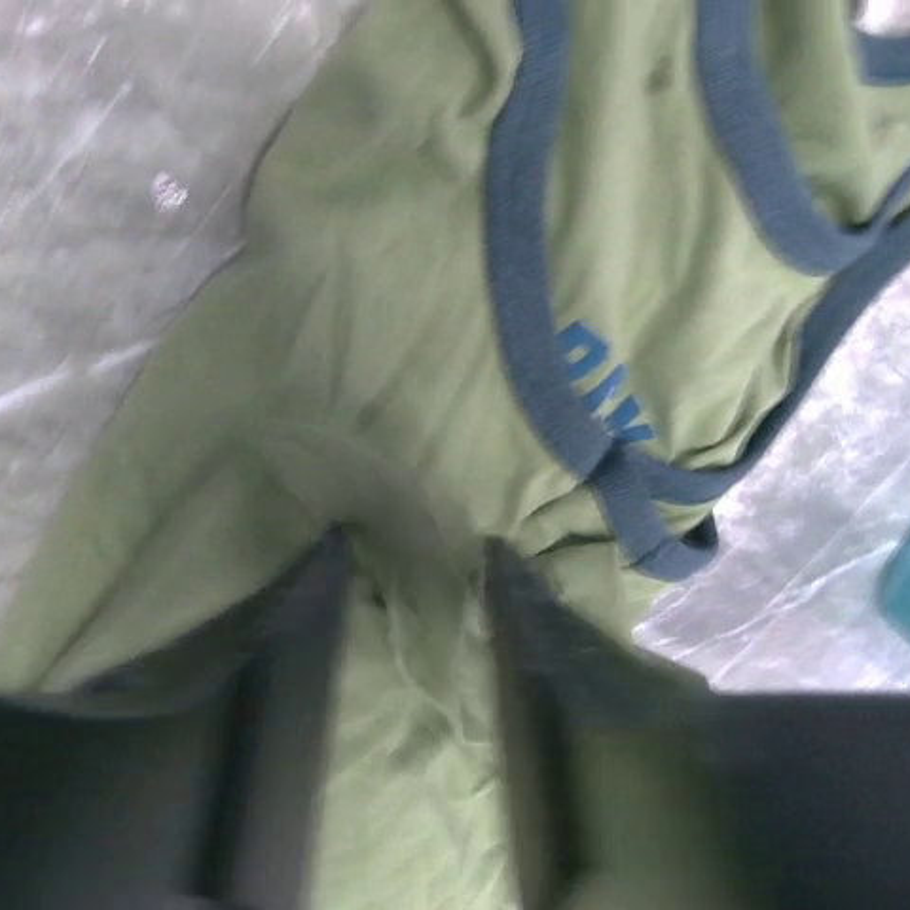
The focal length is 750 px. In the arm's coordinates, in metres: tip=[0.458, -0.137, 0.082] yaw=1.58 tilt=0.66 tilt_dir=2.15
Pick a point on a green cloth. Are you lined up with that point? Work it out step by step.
Green cloth: pixel (327, 389)
Spot straight below the gripper: (313, 443)
Offset right in the image ≈ 0.006 m
Offset up in the image ≈ 0.012 m
Image right, in the arm's axes = (cos(yaw), sin(yaw)) = (cos(1.58), sin(1.58)) = (-0.009, 1.000)
Image up, in the arm's axes = (-sin(yaw), cos(yaw)) = (-1.000, -0.009)
Move = offset right × image right + offset up × image up = 0.006 × (-0.009, 1.000) + 0.012 × (-1.000, -0.009) = (-0.012, 0.006) m
Target = tip + move = (0.458, -0.137) + (-0.012, 0.006) = (0.446, -0.131) m
Length of the move = √((-0.012)² + 0.006²) = 0.013 m
Lined up (within 0.02 m)? 0.013 < 0.02, so yes
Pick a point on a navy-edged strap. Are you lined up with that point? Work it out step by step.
Navy-edged strap: pixel (816, 245)
Spot straight below the gripper: (313, 443)
Offset right in the image ≈ 0.169 m
Offset up in the image ≈ 0.030 m
Image right, in the arm's axes = (cos(yaw), sin(yaw)) = (cos(1.58), sin(1.58)) = (-0.009, 1.000)
Image up, in the arm's axes = (-sin(yaw), cos(yaw)) = (-1.000, -0.009)
Move = offset right × image right + offset up × image up = 0.169 × (-0.009, 1.000) + 0.030 × (-1.000, -0.009) = (-0.032, 0.169) m
Target = tip + move = (0.458, -0.137) + (-0.032, 0.169) = (0.426, 0.032) m
Length of the move = √((-0.032)² + 0.169²) = 0.172 m
Lined up (within 0.02 m)? 0.172 ≥ 0.02, so no
